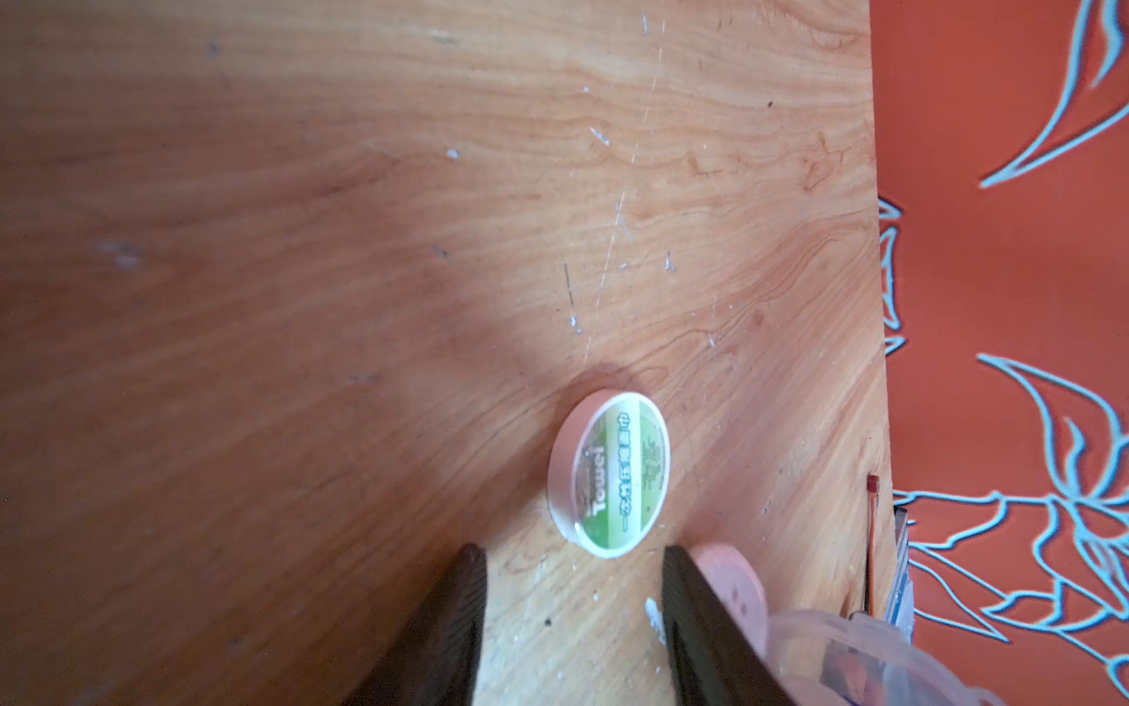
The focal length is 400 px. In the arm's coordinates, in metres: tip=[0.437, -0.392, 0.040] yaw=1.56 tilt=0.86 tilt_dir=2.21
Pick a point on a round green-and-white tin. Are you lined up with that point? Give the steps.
Round green-and-white tin: at (610, 475)
Where the gripper would land if it went straight down: (530, 541)
Error right in the image ≈ 0.020 m
Error up in the image ≈ 0.015 m
Image right, in the arm's axes = (cos(yaw), sin(yaw)) = (cos(1.56), sin(1.56)) = (0.011, 1.000)
Image up, in the arm's axes = (-sin(yaw), cos(yaw)) = (-1.000, 0.011)
Move = error right · image right + error up · image up = 0.020 · (0.011, 1.000) + 0.015 · (-1.000, 0.011) = (-0.015, 0.020) m
Target = tip + move = (0.437, -0.392) + (-0.015, 0.020) = (0.422, -0.372) m
Distance to move = √((-0.015)² + 0.020²) = 0.025 m
Lined up (within 0.02 m)? 0.025 ≥ 0.02, so no
